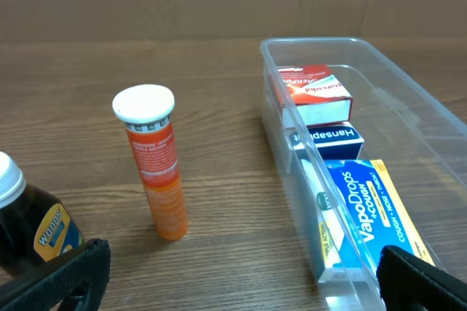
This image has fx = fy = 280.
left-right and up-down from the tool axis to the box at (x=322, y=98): right: 8 cm, then up: 0 cm
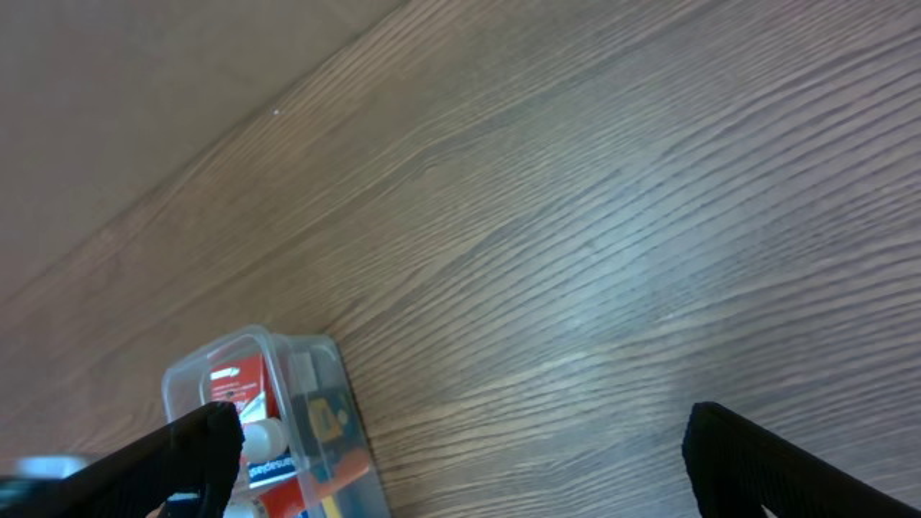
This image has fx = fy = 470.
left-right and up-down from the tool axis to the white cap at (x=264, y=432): left: 16 cm, then down: 22 cm
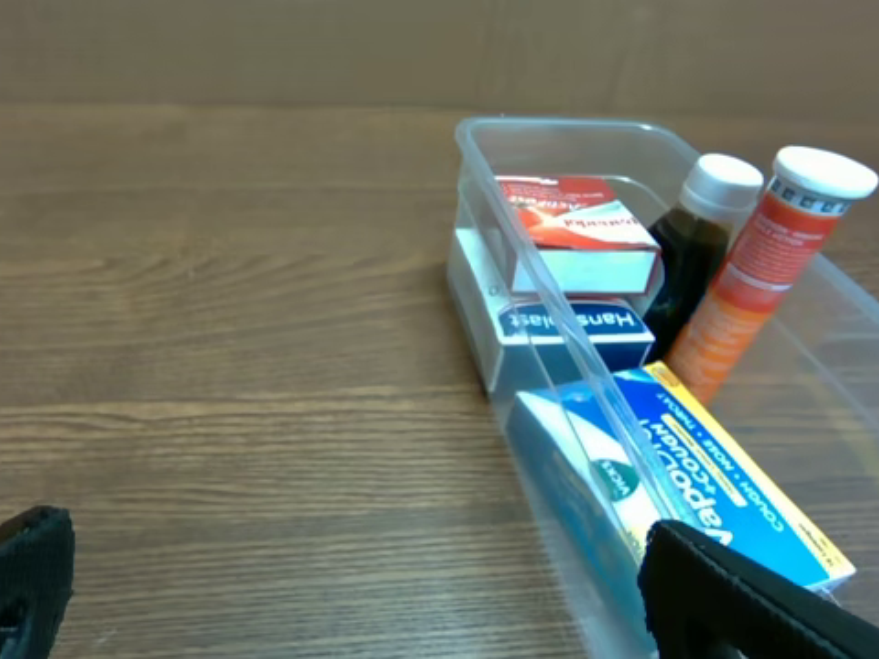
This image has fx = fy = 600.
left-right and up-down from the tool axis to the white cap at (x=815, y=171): right: 17 cm, then up: 3 cm
